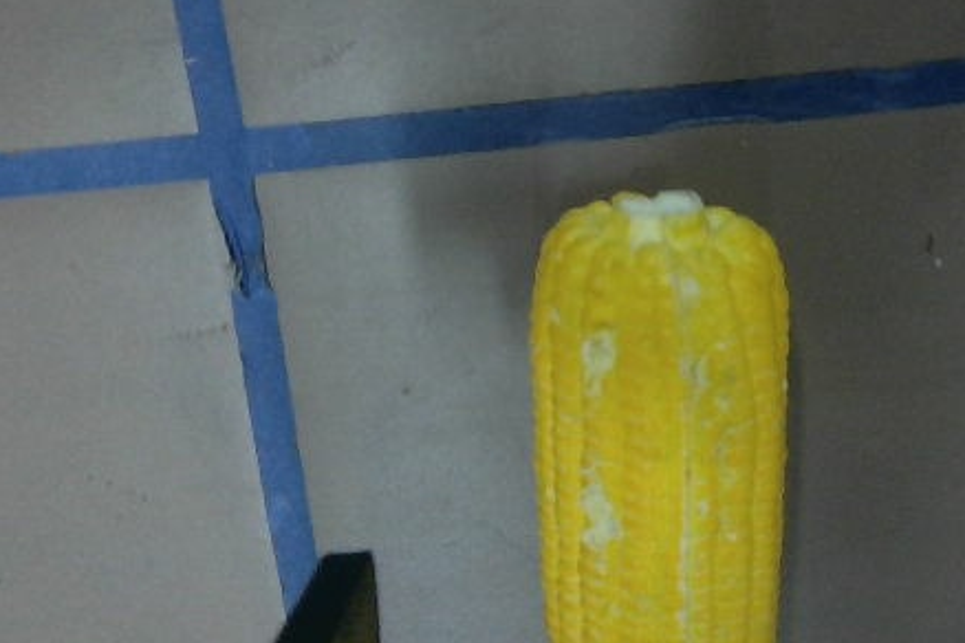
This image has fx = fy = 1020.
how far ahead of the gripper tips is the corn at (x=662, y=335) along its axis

1.0 inches

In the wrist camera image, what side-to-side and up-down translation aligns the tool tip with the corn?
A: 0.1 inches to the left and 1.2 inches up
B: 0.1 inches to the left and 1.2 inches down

A

